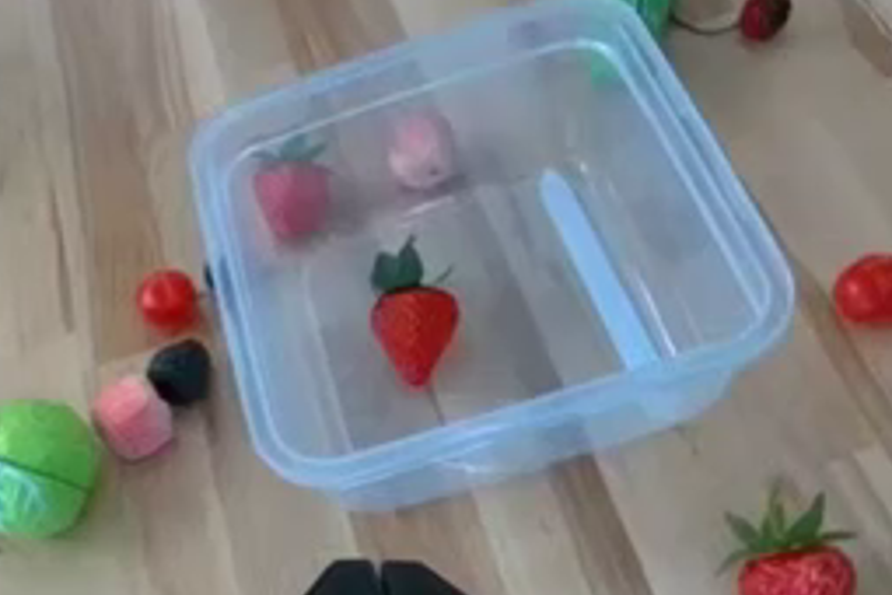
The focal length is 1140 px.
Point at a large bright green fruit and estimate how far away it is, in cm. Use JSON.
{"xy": [29, 463], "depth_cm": 40.4}
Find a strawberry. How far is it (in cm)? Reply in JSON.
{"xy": [418, 313], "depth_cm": 41.4}
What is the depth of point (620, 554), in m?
0.368
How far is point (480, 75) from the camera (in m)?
0.428
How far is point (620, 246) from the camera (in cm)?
42.8
